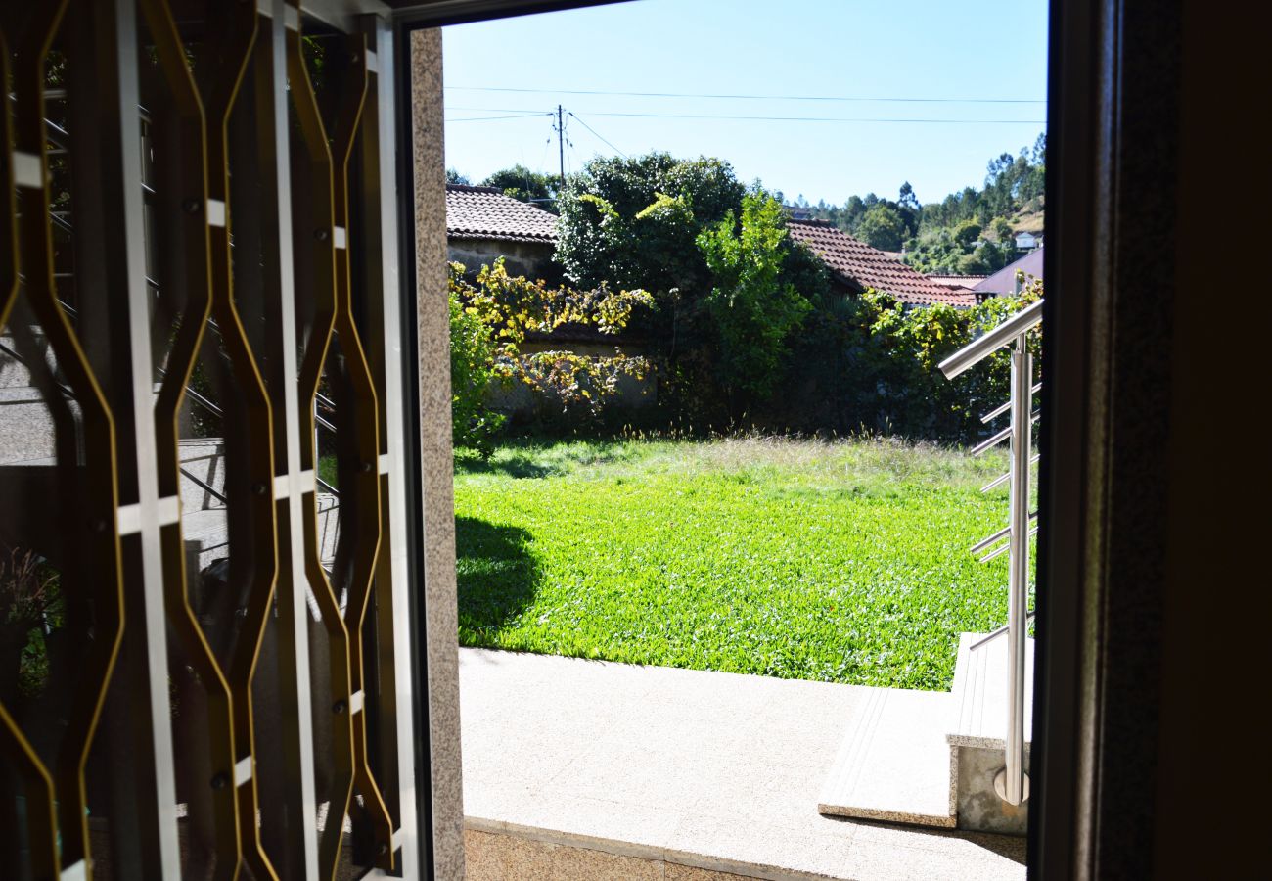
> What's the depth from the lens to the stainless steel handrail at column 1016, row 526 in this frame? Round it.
roughly 3.0 m
